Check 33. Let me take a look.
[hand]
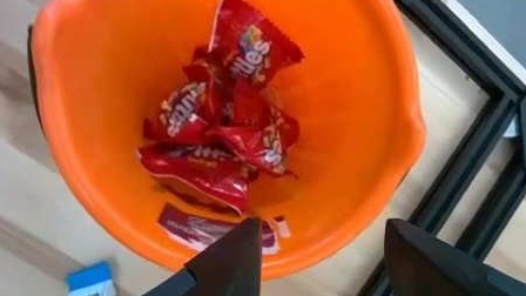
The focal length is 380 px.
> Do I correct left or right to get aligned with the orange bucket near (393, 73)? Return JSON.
{"estimate": "right"}
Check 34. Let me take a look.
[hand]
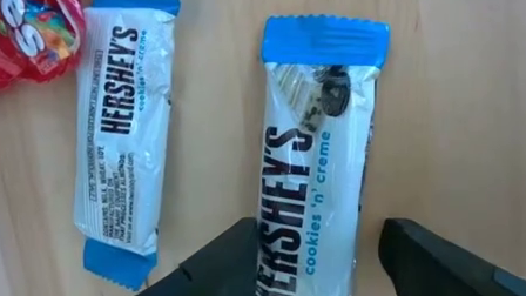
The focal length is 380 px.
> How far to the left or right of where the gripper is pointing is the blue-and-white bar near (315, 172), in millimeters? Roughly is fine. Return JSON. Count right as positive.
{"right_mm": -6}
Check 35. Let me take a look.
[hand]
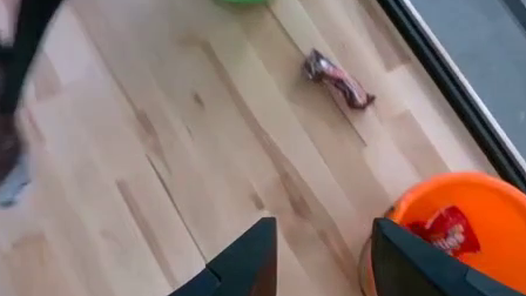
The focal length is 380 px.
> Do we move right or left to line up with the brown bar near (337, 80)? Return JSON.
{"estimate": "right"}
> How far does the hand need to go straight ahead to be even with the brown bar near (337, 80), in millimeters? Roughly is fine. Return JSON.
{"estimate_mm": 371}
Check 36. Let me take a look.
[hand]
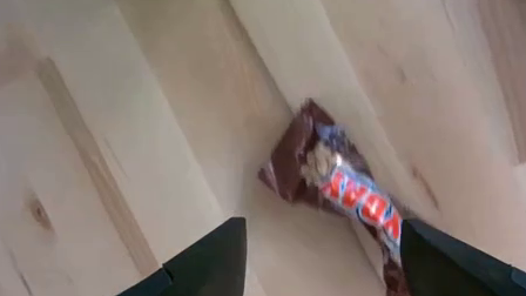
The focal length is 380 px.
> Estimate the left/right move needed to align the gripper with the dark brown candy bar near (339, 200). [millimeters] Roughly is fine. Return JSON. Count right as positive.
{"right_mm": 7}
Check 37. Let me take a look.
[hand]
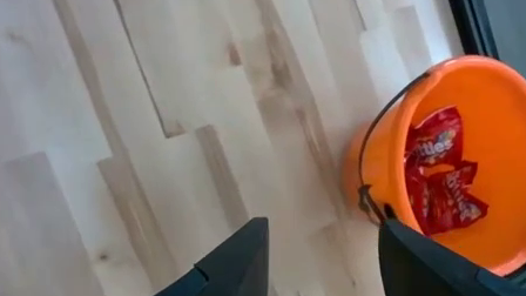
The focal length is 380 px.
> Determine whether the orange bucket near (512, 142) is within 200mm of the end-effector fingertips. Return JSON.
{"estimate": false}
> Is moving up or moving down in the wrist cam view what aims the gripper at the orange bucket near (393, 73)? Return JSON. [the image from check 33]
{"estimate": "up"}
